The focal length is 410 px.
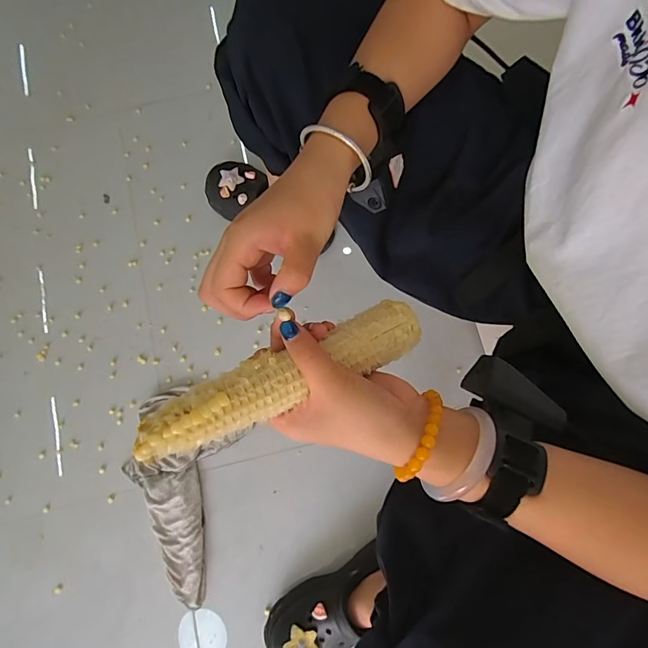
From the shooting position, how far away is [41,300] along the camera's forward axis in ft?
2.70

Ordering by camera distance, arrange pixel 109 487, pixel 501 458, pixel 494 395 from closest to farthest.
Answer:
pixel 501 458, pixel 494 395, pixel 109 487

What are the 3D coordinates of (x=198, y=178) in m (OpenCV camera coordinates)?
(-0.270, -0.313, 0.889)

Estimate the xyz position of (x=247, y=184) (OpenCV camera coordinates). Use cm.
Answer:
(-14.8, -27.2, 80.3)

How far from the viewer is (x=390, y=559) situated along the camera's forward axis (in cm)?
31.8

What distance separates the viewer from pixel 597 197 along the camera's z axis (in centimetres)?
29.1

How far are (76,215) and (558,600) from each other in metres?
1.00

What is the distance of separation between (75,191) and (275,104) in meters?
0.69

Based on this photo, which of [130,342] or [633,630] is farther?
[130,342]

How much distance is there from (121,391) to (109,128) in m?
0.60

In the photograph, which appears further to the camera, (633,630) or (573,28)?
(573,28)

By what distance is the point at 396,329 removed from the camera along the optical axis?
0.30 metres

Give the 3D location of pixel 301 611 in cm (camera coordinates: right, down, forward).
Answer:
(-3.4, 44.1, 63.3)

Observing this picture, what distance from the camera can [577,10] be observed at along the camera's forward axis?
0.901 ft

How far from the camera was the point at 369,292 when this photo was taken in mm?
919

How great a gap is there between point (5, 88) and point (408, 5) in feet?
3.59

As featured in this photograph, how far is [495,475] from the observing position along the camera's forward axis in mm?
253

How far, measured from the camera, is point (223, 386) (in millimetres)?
248

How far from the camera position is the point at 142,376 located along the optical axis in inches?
30.90

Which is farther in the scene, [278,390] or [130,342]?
[130,342]

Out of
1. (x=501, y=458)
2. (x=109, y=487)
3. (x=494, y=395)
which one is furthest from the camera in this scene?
(x=109, y=487)

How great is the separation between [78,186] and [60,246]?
5.48 inches

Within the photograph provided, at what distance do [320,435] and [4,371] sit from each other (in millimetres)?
804
